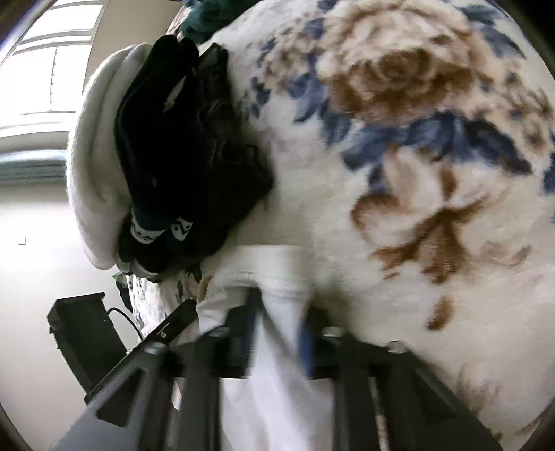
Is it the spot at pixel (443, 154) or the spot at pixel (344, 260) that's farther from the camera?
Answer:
That would be the spot at pixel (344, 260).
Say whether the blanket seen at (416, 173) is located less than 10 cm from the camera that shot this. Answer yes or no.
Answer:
Yes.
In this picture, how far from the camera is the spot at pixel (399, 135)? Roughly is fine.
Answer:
It's 8 cm away.
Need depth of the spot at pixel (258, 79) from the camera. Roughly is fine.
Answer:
14 cm or so.
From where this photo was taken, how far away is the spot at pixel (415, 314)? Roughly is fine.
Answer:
About 8 cm from the camera.
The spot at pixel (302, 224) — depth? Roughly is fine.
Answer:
Maybe 12 cm.
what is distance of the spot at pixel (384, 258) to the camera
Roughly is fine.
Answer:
It's 9 cm away.
